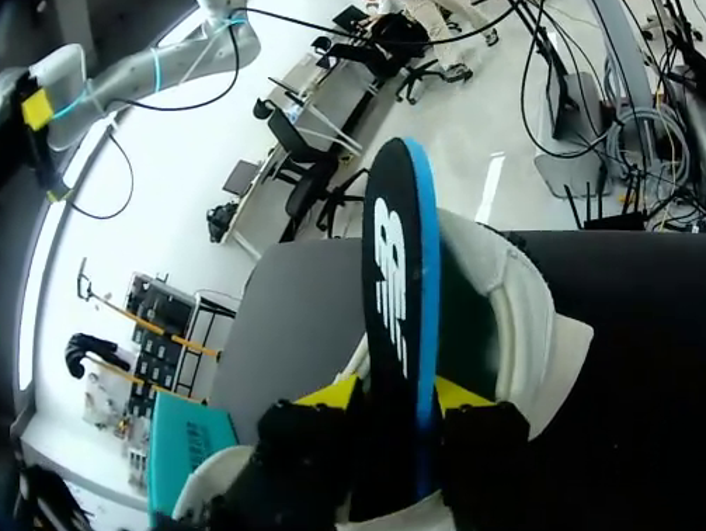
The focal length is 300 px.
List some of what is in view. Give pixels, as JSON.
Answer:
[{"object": "insole", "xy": [392, 253]}]

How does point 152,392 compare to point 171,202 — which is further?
point 171,202

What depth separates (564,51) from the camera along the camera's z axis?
114.8cm

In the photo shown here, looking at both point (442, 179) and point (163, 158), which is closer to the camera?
point (442, 179)

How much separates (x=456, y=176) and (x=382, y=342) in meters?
1.573

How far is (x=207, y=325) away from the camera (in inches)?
109.32

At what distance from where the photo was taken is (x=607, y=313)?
0.388ft

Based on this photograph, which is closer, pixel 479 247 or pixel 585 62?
pixel 479 247

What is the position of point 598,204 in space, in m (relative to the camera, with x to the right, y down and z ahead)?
(0.731, -0.194, 0.651)

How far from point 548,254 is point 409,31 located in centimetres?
302.2

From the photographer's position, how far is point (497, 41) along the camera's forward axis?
1854mm

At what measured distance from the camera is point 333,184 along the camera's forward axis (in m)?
2.812

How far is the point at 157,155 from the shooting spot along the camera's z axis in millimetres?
2387

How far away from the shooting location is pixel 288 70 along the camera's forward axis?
115.94 inches

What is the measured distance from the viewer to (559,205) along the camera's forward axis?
0.816 meters

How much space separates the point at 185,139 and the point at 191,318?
69.97 inches

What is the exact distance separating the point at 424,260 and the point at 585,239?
14.2cm

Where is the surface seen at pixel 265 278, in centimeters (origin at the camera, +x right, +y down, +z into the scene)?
(-19.9, 2.9, 65.6)
